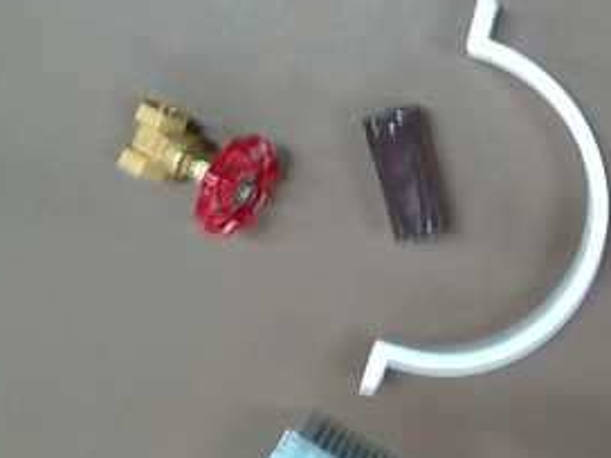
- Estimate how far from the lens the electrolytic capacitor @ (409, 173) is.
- Somewhere near 16.5 in.
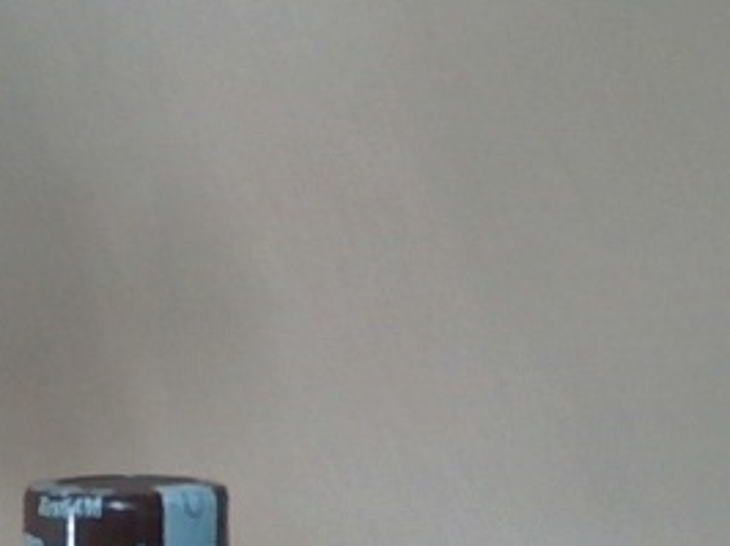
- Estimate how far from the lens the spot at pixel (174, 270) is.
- Somewhere near 9.0 in.
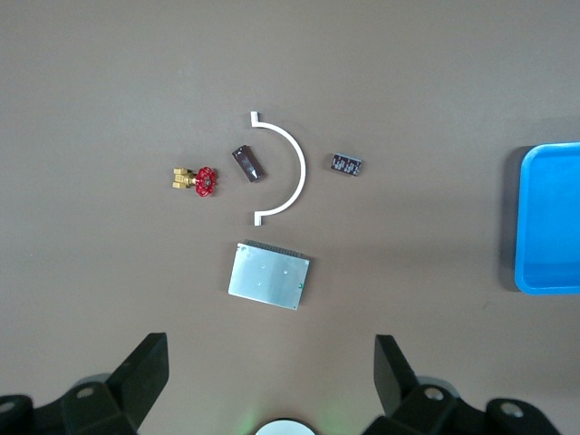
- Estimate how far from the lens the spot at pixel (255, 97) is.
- Somewhere near 24.0 in.
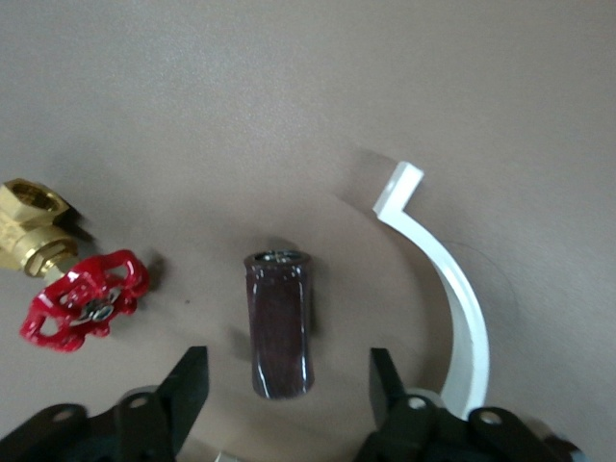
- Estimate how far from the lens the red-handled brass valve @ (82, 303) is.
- Somewhere near 5.6 in.
